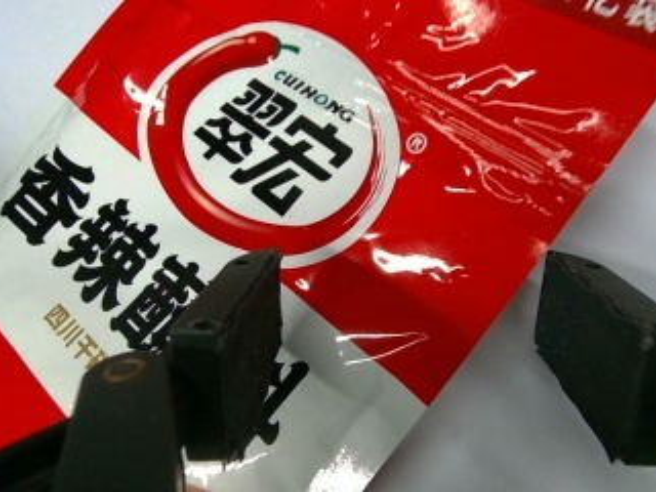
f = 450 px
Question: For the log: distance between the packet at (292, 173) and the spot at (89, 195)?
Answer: 6.1 centimetres.

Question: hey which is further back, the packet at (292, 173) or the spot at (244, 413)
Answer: The packet at (292, 173).

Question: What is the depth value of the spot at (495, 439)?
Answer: 10.3 centimetres.

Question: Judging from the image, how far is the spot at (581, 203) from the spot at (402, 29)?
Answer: 6.7 centimetres.

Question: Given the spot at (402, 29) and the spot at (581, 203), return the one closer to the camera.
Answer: The spot at (581, 203).

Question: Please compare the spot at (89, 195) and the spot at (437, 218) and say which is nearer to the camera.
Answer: The spot at (437, 218).

